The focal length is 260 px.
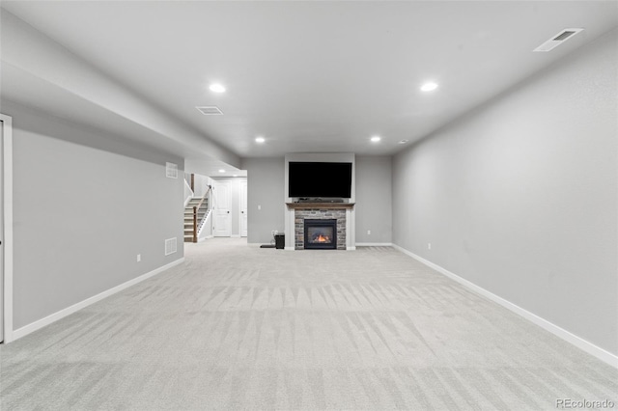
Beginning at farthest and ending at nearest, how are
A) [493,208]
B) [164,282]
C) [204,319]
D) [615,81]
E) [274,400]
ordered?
[164,282] → [493,208] → [204,319] → [615,81] → [274,400]

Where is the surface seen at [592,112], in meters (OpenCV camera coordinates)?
(2.41, -0.79, 2.23)

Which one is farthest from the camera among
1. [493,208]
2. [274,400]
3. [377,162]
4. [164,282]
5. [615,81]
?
[377,162]

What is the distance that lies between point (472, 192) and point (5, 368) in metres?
5.35

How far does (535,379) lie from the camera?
1.91 m

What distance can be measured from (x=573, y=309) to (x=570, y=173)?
1.24 m

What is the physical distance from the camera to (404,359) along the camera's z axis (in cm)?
214

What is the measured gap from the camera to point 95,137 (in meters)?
3.49

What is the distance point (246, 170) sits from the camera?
8141 millimetres

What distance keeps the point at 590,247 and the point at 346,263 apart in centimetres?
383

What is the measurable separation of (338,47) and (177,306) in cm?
339

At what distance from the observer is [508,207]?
317cm

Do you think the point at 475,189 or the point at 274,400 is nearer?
the point at 274,400

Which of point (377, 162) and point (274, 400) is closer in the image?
point (274, 400)

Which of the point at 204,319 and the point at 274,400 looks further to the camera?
the point at 204,319

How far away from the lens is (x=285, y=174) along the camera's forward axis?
743 centimetres

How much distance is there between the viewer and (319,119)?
13.8ft

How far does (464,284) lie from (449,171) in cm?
188

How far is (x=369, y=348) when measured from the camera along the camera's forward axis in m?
2.30

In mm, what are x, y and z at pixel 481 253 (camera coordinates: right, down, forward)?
(2417, 670, 3664)

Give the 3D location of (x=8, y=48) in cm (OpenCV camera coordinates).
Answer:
(-210, -109, 182)

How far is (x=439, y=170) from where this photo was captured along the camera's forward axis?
4.90 m

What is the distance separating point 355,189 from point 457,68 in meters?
5.36
